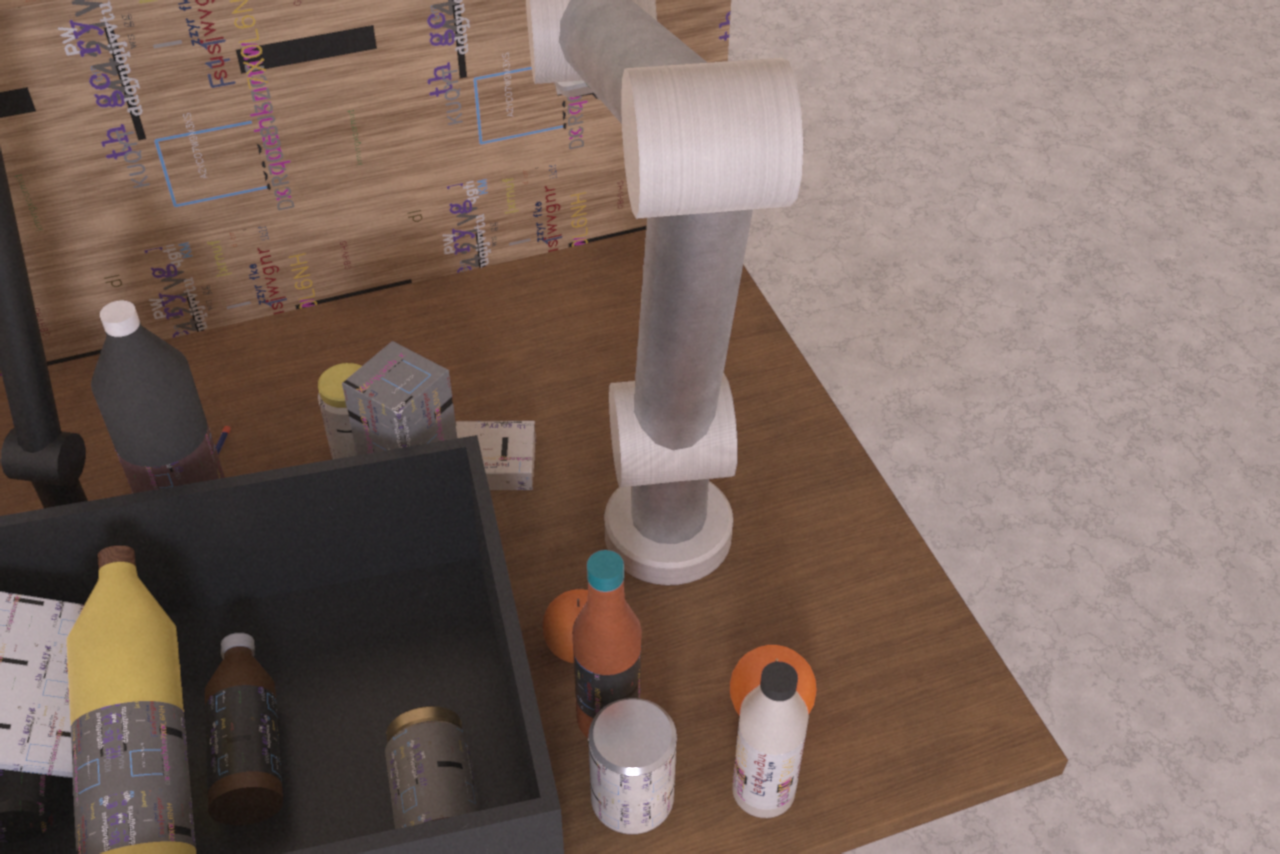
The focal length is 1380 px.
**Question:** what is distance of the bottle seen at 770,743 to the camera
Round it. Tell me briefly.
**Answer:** Somewhere near 1.1 metres.

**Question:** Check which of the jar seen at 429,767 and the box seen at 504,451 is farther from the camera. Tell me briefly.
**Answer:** the box

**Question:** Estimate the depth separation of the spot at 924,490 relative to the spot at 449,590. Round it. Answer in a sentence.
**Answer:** The spot at 924,490 is 1.3 metres farther back.

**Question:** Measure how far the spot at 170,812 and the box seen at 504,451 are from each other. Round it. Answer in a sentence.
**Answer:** That's roughly 0.5 metres.

